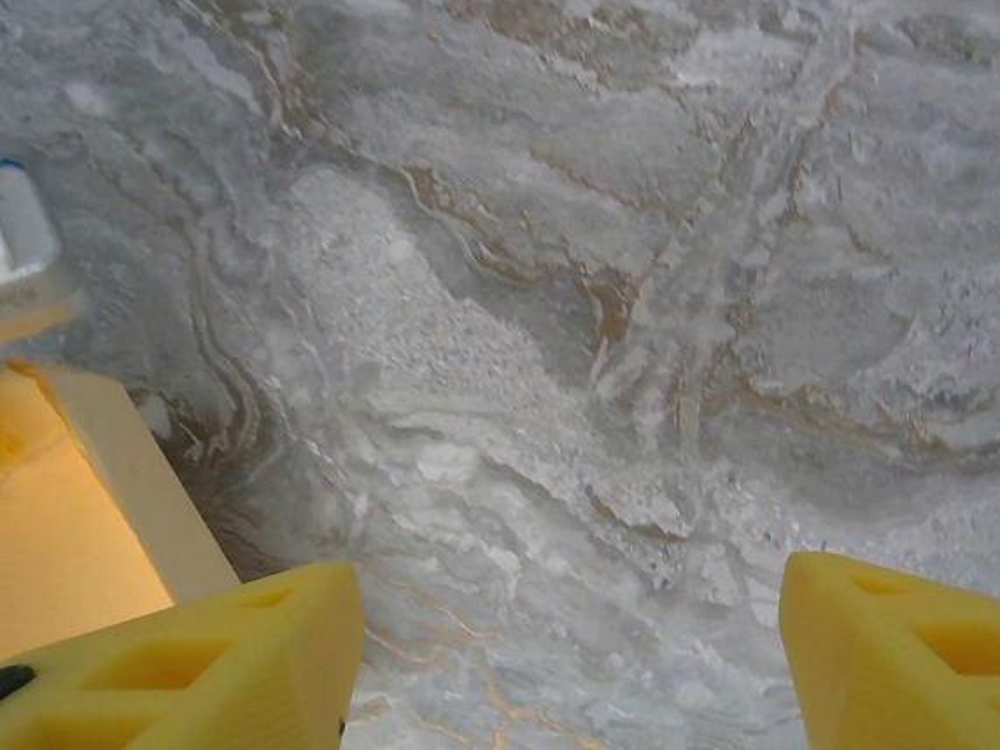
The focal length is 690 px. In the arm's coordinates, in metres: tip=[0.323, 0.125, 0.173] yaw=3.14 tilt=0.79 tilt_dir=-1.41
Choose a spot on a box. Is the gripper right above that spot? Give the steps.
Box: pixel (79, 549)
Going straight down, the gripper lands at: (644, 577)
Gap right in the picture ≈ -0.214 m
Gap up in the picture ≈ 0.013 m
Picture right, in the arm's axes = (cos(yaw), sin(yaw)) = (cos(3.14), sin(3.14)) = (-1.000, 0.002)
Picture up, in the arm's axes = (-sin(yaw), cos(yaw)) = (-0.002, -1.000)
Move = gap right * picture right + gap up * picture up = -0.214 * (-1.000, 0.002) + 0.013 * (-0.002, -1.000) = (0.214, -0.013) m
Target = tip + move = (0.323, 0.125) + (0.214, -0.013) = (0.537, 0.112) m
Length of the move = sqrt(0.214^2 + (-0.013)^2) = 0.214 m
Lined up (within 0.02 m)? 0.214 >= 0.02, so no
